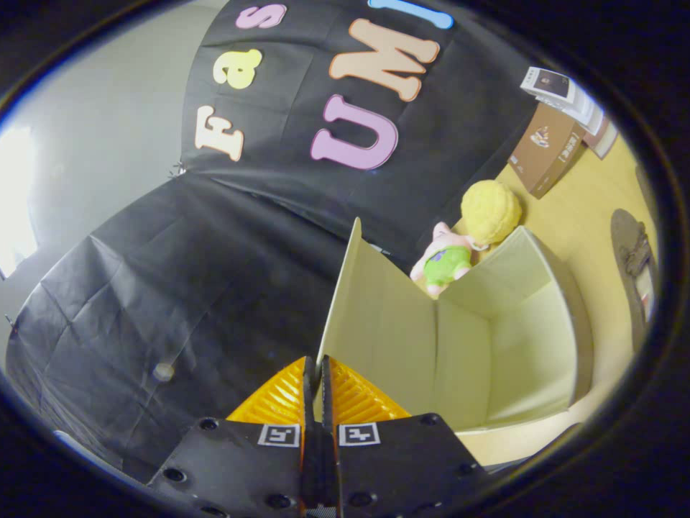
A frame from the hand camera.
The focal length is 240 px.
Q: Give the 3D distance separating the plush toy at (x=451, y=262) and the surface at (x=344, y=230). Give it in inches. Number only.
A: 24
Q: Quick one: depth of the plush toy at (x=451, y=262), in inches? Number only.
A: 22
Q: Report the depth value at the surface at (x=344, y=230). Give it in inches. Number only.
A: 42
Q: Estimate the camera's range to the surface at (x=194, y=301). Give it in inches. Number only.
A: 23
